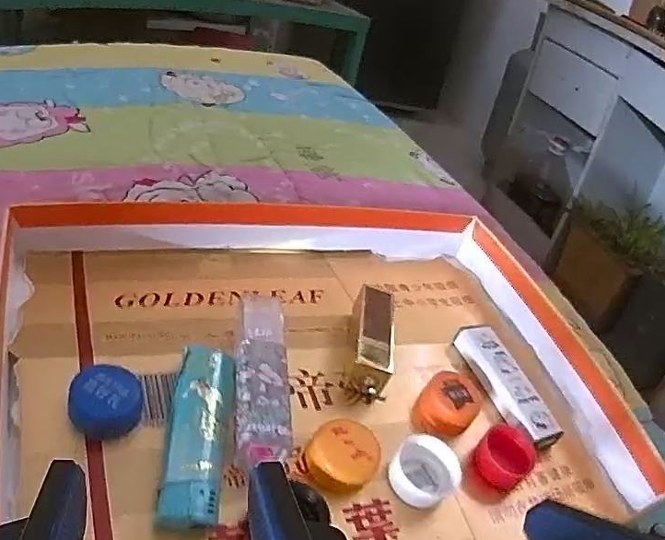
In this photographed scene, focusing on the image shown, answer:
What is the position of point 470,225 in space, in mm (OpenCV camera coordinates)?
(96, -31, 387)

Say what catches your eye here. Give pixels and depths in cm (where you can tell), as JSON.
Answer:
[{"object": "teal box", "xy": [196, 436], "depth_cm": 19.9}, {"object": "orange-rimmed cardboard tray", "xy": [545, 315], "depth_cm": 32.8}, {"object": "clear floral box", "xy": [262, 385]}, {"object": "gold box", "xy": [373, 341], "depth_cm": 26.3}, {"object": "blue cap", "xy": [104, 401], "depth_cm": 19.6}, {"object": "white box", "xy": [505, 382], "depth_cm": 28.3}]

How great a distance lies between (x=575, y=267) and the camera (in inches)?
56.15

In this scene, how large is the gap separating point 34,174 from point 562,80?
4.819ft

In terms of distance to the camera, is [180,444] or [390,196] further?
[390,196]

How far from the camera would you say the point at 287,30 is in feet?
7.941

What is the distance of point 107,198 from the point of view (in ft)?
1.119

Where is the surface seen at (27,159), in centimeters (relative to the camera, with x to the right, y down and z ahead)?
(-21.3, -8.4, 36.0)

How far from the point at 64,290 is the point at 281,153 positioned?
0.825 ft

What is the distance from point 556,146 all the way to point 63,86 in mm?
1441

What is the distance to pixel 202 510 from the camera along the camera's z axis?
178mm

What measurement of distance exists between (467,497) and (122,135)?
1.186 feet

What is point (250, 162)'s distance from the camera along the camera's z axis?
436 mm

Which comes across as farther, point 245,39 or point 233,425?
point 245,39

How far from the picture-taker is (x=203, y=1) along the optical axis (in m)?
1.040

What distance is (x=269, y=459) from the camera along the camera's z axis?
20.4 centimetres

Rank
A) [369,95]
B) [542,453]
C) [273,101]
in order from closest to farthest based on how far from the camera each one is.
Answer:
[542,453]
[273,101]
[369,95]

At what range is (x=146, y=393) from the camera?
0.220 meters
